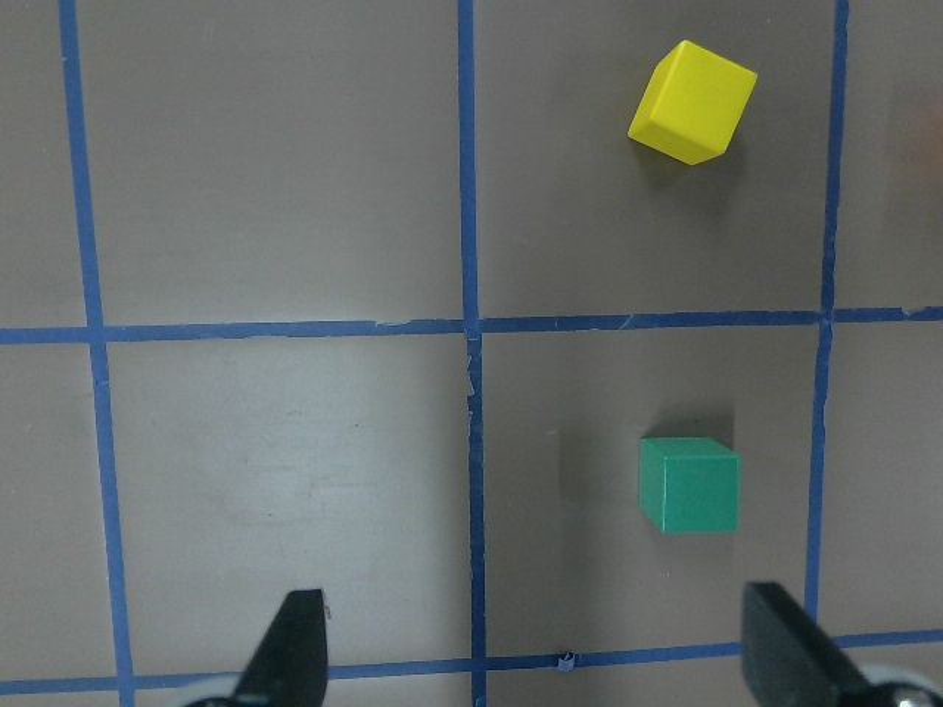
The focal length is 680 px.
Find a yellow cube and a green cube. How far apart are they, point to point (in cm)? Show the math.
Yellow cube: pixel (694, 99), depth ~ 39.3 cm
Green cube: pixel (688, 485), depth ~ 42.2 cm
Offset in the image plane ~ 22.8 cm
Depth offset = 42.2 - 39.3 = 2.9 cm
Total distance = sqrt(offset in the image plane**2 + depth offset**2) = sqrt(22.8**2 + 2.9**2) = 23.0 cm
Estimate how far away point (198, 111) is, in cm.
42.0
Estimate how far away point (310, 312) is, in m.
0.441
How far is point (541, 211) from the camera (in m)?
0.443
